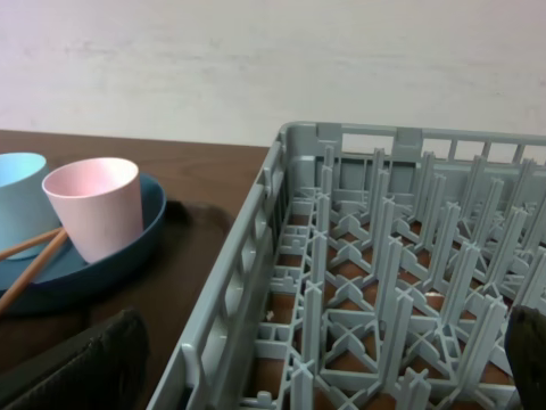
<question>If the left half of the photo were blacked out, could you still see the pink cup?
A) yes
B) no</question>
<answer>B</answer>
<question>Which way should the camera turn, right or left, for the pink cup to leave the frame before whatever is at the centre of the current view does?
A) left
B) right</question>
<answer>B</answer>
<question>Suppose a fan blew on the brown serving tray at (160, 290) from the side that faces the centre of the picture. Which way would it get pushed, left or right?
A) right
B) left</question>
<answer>B</answer>
